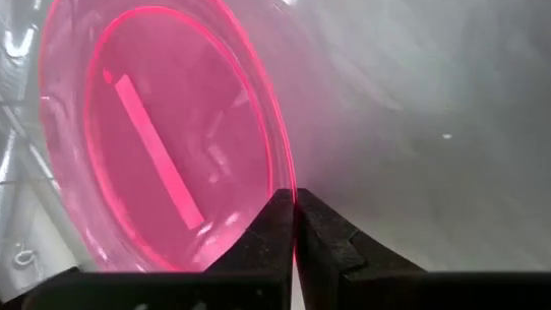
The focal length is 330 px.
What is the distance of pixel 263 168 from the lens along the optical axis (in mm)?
122

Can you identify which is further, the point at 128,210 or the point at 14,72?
the point at 14,72

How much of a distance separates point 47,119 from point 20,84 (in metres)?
0.051

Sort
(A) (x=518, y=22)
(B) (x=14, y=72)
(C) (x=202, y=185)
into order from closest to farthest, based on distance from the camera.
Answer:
(A) (x=518, y=22), (C) (x=202, y=185), (B) (x=14, y=72)

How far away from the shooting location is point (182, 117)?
0.455 feet

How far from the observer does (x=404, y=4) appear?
0.285 ft

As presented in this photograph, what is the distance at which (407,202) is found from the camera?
97mm

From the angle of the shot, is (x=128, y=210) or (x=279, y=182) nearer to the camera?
(x=279, y=182)

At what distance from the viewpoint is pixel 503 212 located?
8.5 centimetres

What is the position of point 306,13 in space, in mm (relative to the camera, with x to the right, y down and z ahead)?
(10, -44, 102)

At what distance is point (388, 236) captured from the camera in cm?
10.2

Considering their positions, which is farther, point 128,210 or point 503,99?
point 128,210

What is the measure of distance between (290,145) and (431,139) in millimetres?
45

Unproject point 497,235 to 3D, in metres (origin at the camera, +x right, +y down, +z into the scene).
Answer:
(0.057, 0.021, 0.086)

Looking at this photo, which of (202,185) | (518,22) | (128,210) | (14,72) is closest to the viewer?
(518,22)

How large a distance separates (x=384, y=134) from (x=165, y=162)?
9.9cm

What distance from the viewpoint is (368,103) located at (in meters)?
0.097

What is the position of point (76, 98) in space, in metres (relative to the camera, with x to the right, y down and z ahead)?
(-0.112, -0.032, 0.181)

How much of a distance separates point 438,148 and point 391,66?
0.085 feet

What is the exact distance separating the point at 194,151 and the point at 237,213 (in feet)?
0.104

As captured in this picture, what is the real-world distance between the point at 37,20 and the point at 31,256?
198 mm

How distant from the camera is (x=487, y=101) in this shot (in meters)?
0.082

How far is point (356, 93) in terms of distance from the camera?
3.88 inches
